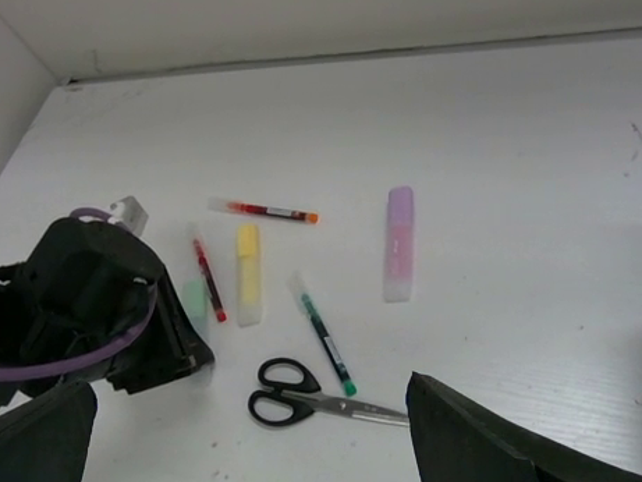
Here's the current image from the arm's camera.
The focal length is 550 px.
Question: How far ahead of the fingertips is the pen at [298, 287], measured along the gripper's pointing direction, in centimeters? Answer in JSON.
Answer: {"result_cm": 29.5}

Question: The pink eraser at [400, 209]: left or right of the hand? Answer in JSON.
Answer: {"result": "right"}

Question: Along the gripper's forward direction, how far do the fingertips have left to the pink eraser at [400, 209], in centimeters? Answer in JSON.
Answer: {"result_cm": 33.8}

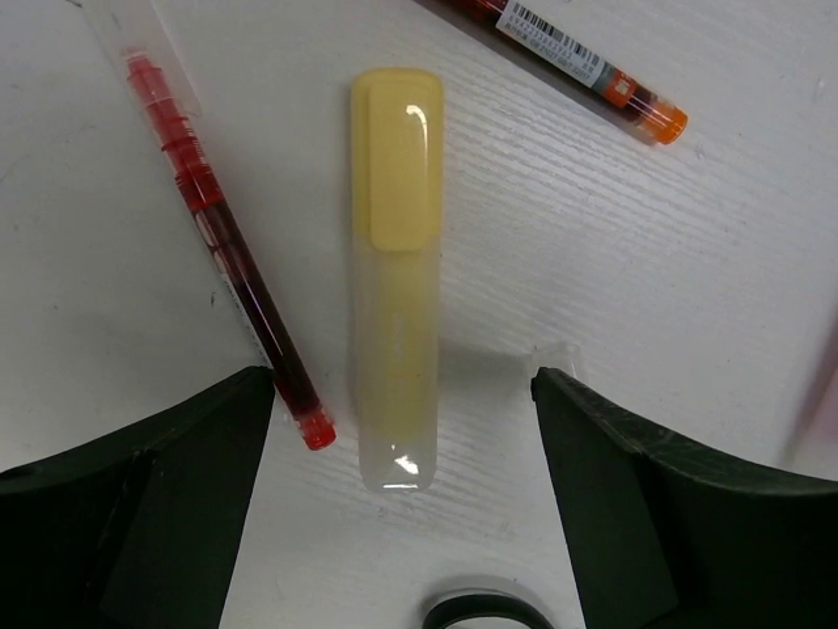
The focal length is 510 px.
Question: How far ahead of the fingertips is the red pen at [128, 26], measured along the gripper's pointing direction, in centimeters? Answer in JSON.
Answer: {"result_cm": 5.6}

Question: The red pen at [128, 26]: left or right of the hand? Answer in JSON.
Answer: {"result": "left"}

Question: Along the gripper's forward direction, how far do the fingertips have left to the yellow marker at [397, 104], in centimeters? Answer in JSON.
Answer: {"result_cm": 3.8}

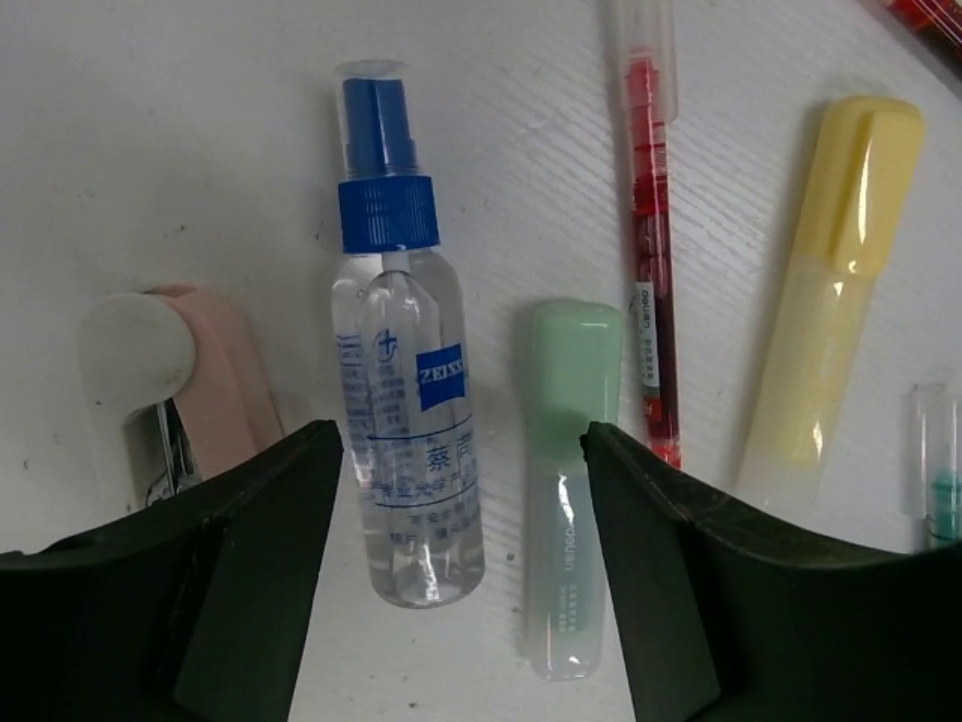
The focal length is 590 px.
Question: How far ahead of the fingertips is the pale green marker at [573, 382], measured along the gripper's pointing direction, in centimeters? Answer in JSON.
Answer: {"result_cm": 1.4}

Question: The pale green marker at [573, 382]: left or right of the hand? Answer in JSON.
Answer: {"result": "right"}

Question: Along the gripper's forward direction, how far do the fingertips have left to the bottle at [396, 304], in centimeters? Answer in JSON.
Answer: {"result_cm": 1.4}

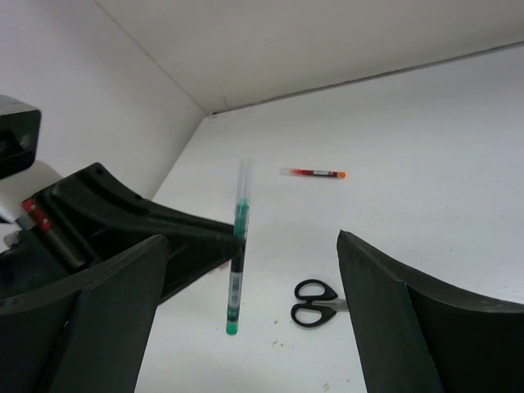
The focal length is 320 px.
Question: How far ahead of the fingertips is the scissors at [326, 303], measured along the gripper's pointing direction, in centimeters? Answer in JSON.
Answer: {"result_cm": 8.3}

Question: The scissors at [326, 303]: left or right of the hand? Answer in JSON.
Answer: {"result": "right"}

